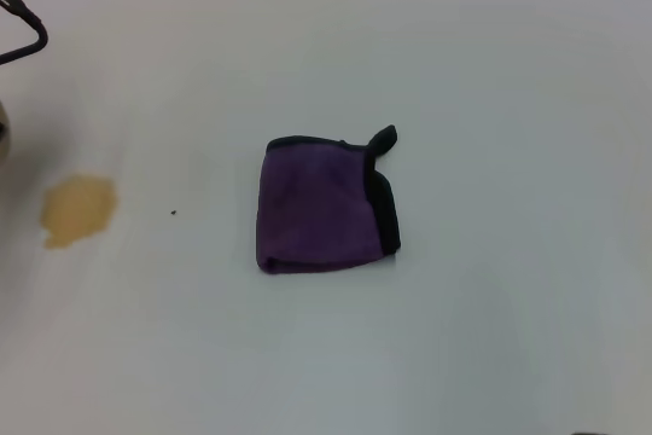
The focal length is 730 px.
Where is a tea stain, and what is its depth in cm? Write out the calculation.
Position in the image: (80, 206)
Edge pixels: (41, 215), (116, 203)
Size in pixels = sqrt((116 - 41)^2 + (215 - 203)^2) = 76 px
Actual size: about 5.8 cm
Depth = focal length * actual size / size in pixels = 730 * 5.8 / 76 = 55.7 cm
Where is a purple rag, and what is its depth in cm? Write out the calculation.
Position in the image: (326, 206)
Edge pixels: (258, 202), (392, 198)
Size in pixels = sqrt((392 - 258)^2 + (202 - 198)^2) = 134 px
Actual size: about 10.7 cm
Depth = focal length * actual size / size in pixels = 730 * 10.7 / 134 = 58.3 cm
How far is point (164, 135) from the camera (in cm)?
63.8
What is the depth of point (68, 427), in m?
0.495
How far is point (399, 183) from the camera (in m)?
0.613
